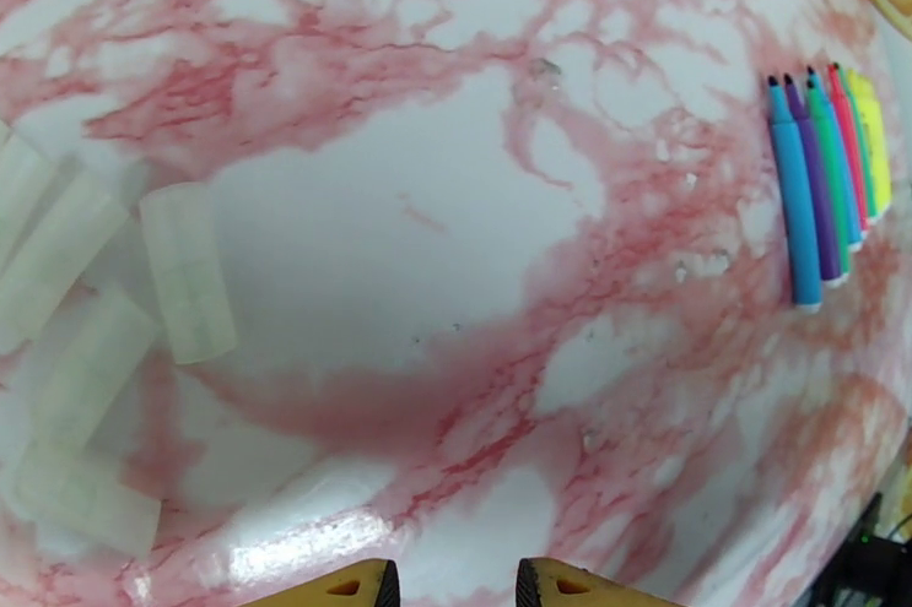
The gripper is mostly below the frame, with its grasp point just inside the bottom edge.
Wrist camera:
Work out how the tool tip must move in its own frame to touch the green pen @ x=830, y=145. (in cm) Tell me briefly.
That's 21.7 cm right, 7.2 cm up and 19.4 cm forward.

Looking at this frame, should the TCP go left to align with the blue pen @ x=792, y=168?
no

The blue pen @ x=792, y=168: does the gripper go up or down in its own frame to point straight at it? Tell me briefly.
It's up in the gripper's frame.

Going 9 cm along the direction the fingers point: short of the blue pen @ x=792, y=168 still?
yes

